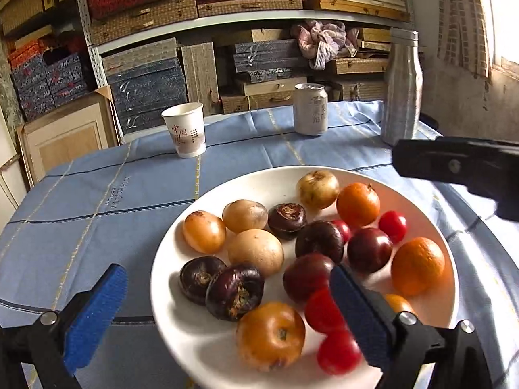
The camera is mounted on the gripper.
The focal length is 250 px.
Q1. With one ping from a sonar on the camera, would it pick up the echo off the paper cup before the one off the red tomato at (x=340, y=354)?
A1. no

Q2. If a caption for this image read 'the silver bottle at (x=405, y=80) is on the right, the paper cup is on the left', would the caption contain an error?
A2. no

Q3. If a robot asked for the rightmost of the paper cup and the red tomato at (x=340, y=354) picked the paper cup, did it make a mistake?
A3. yes

